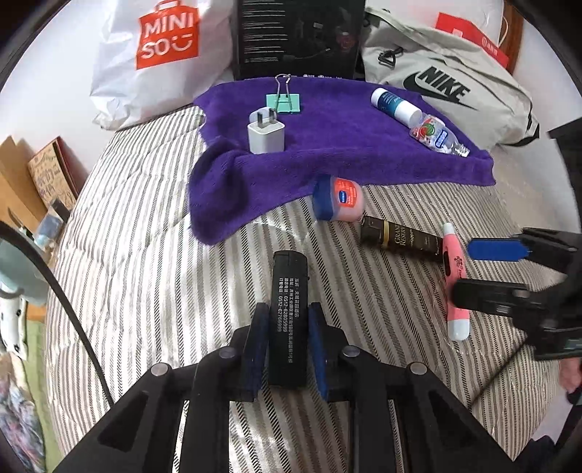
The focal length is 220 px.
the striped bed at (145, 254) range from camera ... 5.6 in
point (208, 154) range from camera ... 4.9 in
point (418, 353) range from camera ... 4.4 in
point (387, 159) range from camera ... 6.2 in
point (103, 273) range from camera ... 5.2 in
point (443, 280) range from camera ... 5.5 in
